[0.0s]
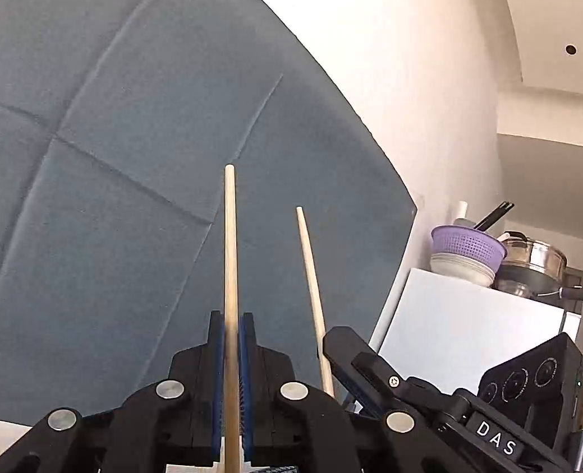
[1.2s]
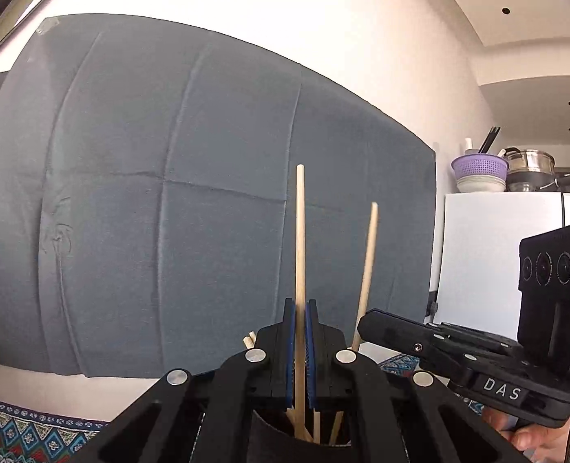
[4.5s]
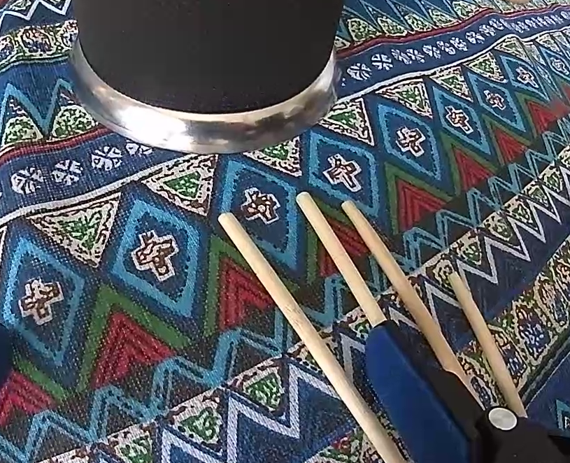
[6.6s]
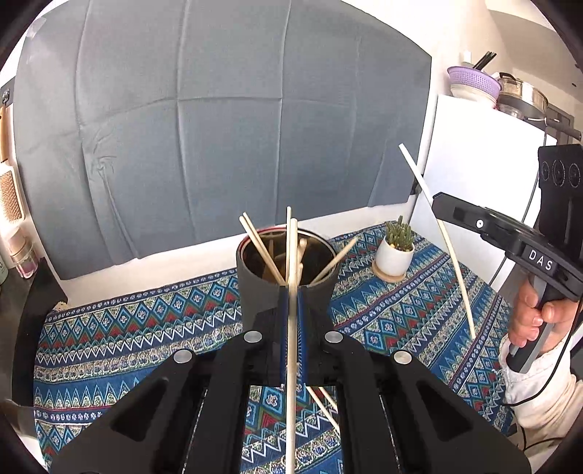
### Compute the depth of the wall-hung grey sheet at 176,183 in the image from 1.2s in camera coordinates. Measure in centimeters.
33.8 centimetres.

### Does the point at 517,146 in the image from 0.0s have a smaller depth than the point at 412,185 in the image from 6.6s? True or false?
False.

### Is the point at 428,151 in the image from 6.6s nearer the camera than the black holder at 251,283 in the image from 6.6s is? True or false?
False.

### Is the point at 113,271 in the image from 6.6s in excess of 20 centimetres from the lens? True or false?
True.

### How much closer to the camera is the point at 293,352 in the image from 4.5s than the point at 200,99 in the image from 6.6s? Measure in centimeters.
20.4 centimetres.

